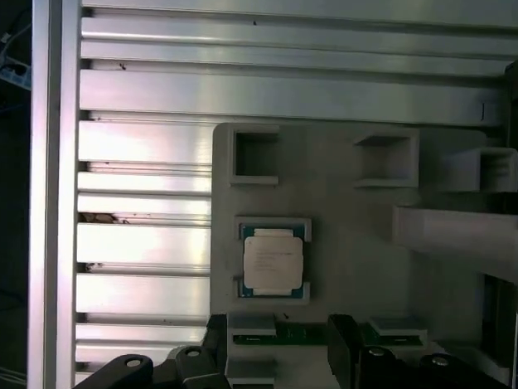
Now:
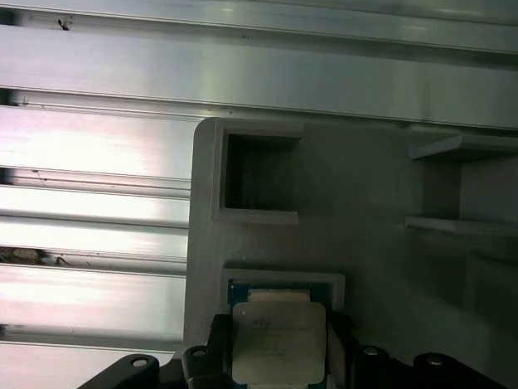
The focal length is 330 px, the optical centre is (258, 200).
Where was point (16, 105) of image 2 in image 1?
[93, 120]
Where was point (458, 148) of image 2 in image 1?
[370, 133]
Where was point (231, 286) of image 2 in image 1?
[242, 227]
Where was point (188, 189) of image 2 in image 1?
[207, 170]
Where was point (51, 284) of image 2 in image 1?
[120, 236]
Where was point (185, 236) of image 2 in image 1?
[206, 201]
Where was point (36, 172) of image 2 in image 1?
[108, 163]
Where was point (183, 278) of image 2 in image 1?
[207, 228]
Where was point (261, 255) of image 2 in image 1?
[256, 210]
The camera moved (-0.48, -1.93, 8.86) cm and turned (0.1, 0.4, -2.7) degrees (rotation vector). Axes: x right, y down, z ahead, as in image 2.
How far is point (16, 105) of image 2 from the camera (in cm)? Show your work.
Match in image 1: (93, 120)
Lens distortion: small
Corrected for the turn = (93, 120) rotated by (-0.1, -0.4, 2.7) degrees = (94, 113)
Shift in x = 94 - 16 = 78 px
Pixels from centre = 94 - 258 = -164 px
Depth = (focal length × move right - pixels from centre × move ahead) / shift = (330 × (-0.48) - (-164) × 8.86) / 78 = (-158.4 - (-1453.04)) / 78 = 1294.64 / 78 = 16.6 cm
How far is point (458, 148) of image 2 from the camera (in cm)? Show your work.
Match in image 1: (370, 133)
Lens distortion: small
Corrected for the turn = (370, 133) rotated by (-0.1, -0.4, 2.7) degrees = (370, 139)
Shift in x = 370 - 458 = -88 px
Pixels from centre = 370 - 258 = 112 px
Depth = (focal length × move right - pixels from centre × move ahead) / shift = (330 × (-0.48) - 112 × 8.86) / (-88) = (-158.4 - 992.32) / (-88) = -1150.72 / (-88) = 13.1 cm
